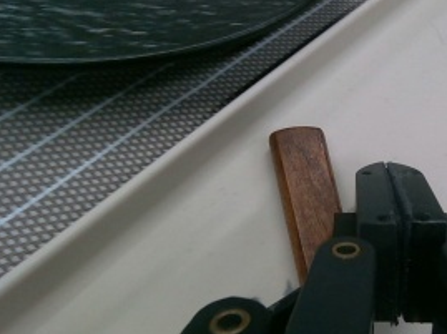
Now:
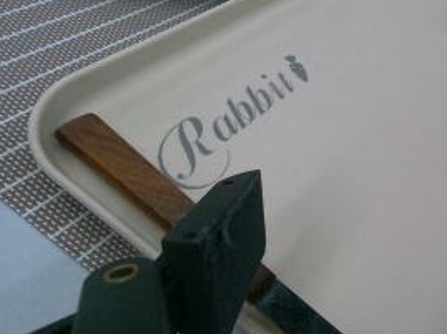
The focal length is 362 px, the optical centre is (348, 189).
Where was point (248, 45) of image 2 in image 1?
[228, 218]
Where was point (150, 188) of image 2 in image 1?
moved
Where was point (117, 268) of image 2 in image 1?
on the gripper
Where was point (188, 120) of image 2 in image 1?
out of view
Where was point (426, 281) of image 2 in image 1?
out of view
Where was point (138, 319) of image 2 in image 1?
on the gripper
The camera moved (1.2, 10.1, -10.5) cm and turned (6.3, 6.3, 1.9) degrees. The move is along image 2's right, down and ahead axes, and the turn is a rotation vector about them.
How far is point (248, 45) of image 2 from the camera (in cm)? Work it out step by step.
In image 1: (228, 218)
Lens distortion: small
Without the rotation = (228, 218) rotated by (-6.3, -6.3, -1.9) degrees = (181, 266)
Shift in y = 266 - 45 = 221 px
Pixels from centre = 266 - 189 = 77 px
Depth = (focal length · move down - pixels from centre · move ahead) / shift = (362 · 10.1 - 77 · (-10.5)) / 221 = (3656.2 - (-808.5)) / 221 = 4464.7 / 221 = 20.2 cm
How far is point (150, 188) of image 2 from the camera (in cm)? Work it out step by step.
In image 1: it moved, so can't triangulate
Depth by eye ≈ 13.3 cm
